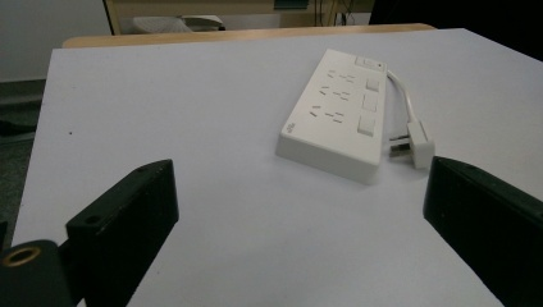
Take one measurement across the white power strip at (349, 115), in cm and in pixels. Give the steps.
Actual span ≈ 8.2 cm
Edge pixels: (300, 99), (381, 126)
Span in pixels = sqrt((381 - 300)^2 + (126 - 99)^2) = 85 px
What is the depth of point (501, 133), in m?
0.32
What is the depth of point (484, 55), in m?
0.52
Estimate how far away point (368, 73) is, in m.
0.34
